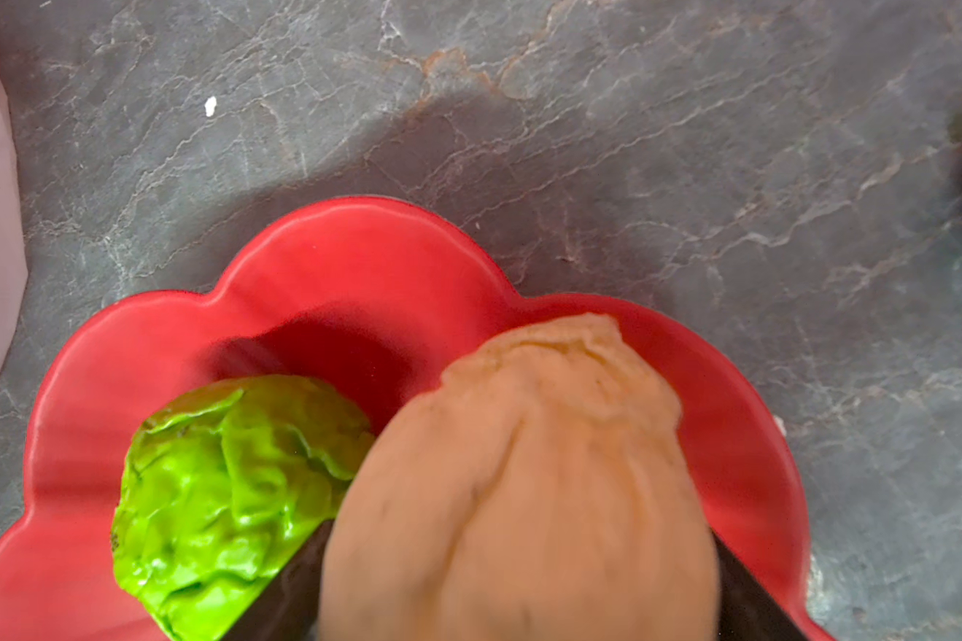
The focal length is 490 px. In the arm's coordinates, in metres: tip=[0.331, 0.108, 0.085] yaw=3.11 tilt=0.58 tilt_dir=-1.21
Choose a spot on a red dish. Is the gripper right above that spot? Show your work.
Red dish: pixel (342, 270)
Where the gripper would land: (498, 553)
Gap right in the picture ≈ -0.054 m
Gap up in the picture ≈ 0.054 m
Picture right, in the arm's axes = (cos(yaw), sin(yaw)) = (cos(3.11), sin(3.11)) = (-1.000, 0.032)
Picture up, in the arm's axes = (-sin(yaw), cos(yaw)) = (-0.032, -1.000)
Move = gap right * picture right + gap up * picture up = -0.054 * (-1.000, 0.032) + 0.054 * (-0.032, -1.000) = (0.052, -0.056) m
New position = tip + move = (0.331, 0.108) + (0.052, -0.056) = (0.383, 0.052) m
Distance to move = sqrt(0.052^2 + (-0.056)^2) = 0.076 m
Lined up (within 0.02 m)? 0.076 >= 0.02, so no
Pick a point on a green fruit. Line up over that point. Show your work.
Green fruit: pixel (220, 497)
Where the gripper would land: (498, 553)
Gap right in the picture ≈ -0.069 m
Gap up in the picture ≈ 0.002 m
Picture right, in the arm's axes = (cos(yaw), sin(yaw)) = (cos(3.11), sin(3.11)) = (-1.000, 0.032)
Picture up, in the arm's axes = (-sin(yaw), cos(yaw)) = (-0.032, -1.000)
Move = gap right * picture right + gap up * picture up = -0.069 * (-1.000, 0.032) + 0.002 * (-0.032, -1.000) = (0.069, -0.004) m
New position = tip + move = (0.331, 0.108) + (0.069, -0.004) = (0.400, 0.104) m
Distance to move = sqrt(0.069^2 + (-0.004)^2) = 0.069 m
Lined up before moving (within 0.02 m)? 0.069 >= 0.02, so no
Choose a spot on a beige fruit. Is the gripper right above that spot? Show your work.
Beige fruit: pixel (523, 490)
Where the gripper would land: (498, 553)
Gap right in the picture ≈ 0.009 m
Gap up in the picture ≈ 0.019 m
Picture right, in the arm's axes = (cos(yaw), sin(yaw)) = (cos(3.11), sin(3.11)) = (-1.000, 0.032)
Picture up, in the arm's axes = (-sin(yaw), cos(yaw)) = (-0.032, -1.000)
Move = gap right * picture right + gap up * picture up = 0.009 * (-1.000, 0.032) + 0.019 * (-0.032, -1.000) = (-0.010, -0.019) m
New position = tip + move = (0.331, 0.108) + (-0.010, -0.019) = (0.321, 0.089) m
Distance to move = sqrt((-0.010)^2 + (-0.019)^2) = 0.021 m
Lined up (within 0.02 m)? 0.021 >= 0.02, so no
